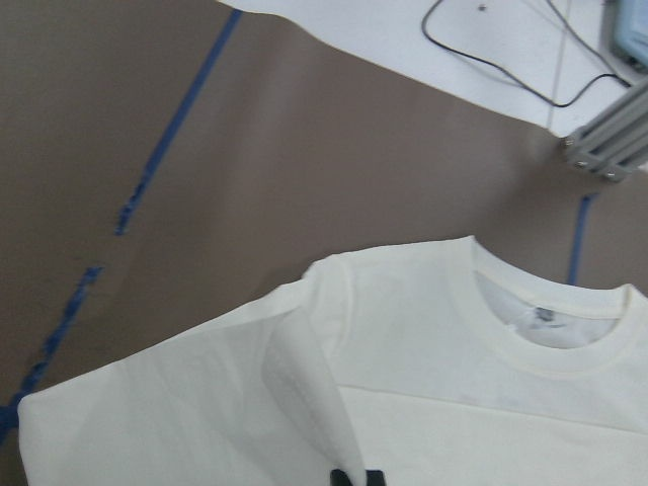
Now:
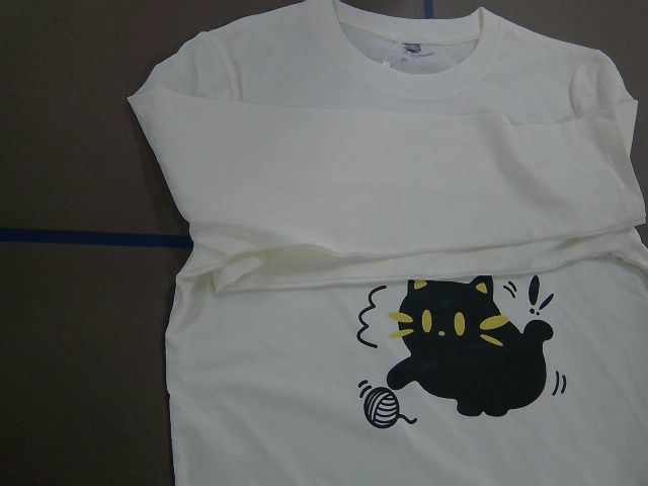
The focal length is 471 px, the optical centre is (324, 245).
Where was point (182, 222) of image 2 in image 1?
out of view
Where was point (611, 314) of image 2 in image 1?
out of view
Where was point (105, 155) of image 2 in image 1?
out of view
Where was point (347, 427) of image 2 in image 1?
out of view
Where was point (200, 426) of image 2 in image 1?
out of view
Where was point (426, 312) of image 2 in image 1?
out of view
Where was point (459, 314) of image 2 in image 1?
out of view
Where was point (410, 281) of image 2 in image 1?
out of view
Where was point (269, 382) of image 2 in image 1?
out of view
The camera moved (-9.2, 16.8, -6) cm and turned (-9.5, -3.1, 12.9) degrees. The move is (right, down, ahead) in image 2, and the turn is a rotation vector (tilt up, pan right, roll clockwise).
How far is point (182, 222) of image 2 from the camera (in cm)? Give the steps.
Same point in image 1: out of view, so can't triangulate
Depth by eye ≈ 37.5 cm
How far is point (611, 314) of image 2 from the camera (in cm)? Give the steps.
Same point in image 1: out of view, so can't triangulate
Depth by eye ≈ 44.6 cm
